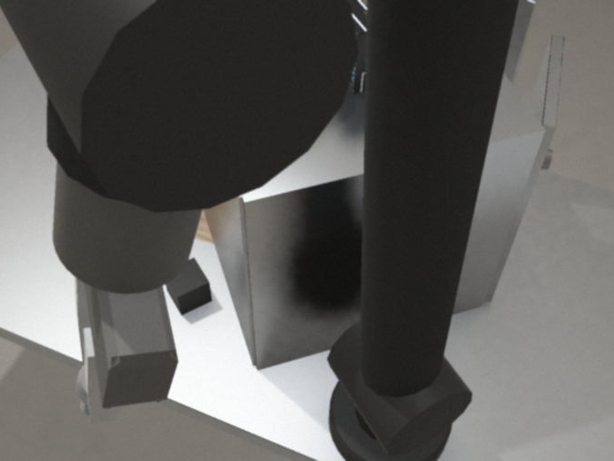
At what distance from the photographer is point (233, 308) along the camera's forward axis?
1025 mm

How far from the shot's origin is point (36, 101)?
125.4cm

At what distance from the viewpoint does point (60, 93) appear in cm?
26.3

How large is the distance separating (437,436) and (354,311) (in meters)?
0.17

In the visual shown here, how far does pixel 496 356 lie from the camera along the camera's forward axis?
0.99m

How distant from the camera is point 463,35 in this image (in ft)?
1.34

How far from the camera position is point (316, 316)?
91.5 cm

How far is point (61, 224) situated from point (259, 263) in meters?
0.42

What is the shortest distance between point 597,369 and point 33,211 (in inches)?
31.07

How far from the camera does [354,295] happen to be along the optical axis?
2.970 feet

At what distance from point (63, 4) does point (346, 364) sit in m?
0.62

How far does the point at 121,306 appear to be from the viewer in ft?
1.29

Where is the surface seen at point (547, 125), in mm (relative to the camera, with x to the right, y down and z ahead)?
(239, -104, 779)

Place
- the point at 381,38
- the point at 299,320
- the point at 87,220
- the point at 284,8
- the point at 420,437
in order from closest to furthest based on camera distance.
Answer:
the point at 284,8 → the point at 87,220 → the point at 381,38 → the point at 420,437 → the point at 299,320

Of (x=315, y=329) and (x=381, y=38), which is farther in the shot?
(x=315, y=329)

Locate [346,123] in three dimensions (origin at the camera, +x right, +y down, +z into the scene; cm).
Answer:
(3.9, -10.5, 77.5)

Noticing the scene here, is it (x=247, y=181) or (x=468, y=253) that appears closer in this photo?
(x=247, y=181)
